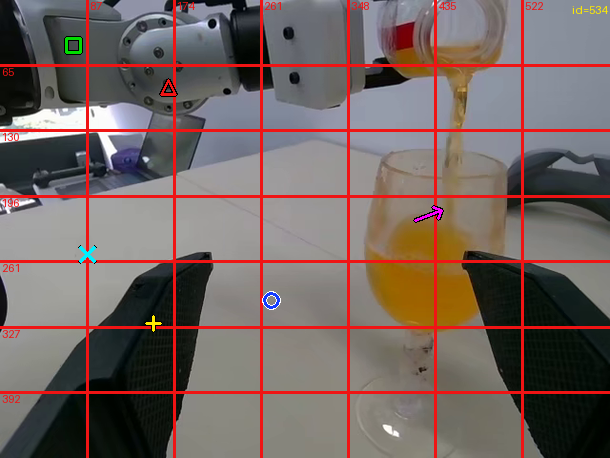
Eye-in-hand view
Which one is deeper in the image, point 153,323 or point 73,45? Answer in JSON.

{"result": "point 73,45"}

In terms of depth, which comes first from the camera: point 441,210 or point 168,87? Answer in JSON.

{"result": "point 441,210"}

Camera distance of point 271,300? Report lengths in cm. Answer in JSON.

{"result_cm": 36.3}

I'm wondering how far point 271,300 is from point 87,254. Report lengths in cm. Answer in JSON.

{"result_cm": 25.2}

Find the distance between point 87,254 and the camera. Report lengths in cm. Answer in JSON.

{"result_cm": 45.3}

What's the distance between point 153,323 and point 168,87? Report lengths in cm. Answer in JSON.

{"result_cm": 19.1}

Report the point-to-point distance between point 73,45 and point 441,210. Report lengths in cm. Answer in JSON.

{"result_cm": 21.1}

